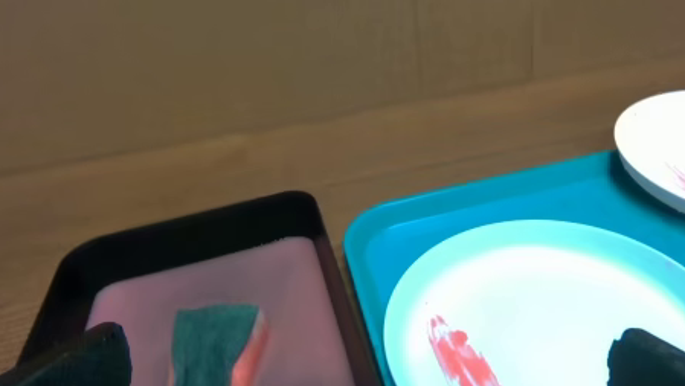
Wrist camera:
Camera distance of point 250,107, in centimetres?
60.6 centimetres
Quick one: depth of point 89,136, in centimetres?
60.5 centimetres
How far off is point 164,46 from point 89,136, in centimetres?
14.7 centimetres
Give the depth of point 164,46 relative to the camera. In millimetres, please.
561 millimetres
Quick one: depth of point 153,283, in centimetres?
38.7 centimetres
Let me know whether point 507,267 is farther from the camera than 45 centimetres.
No
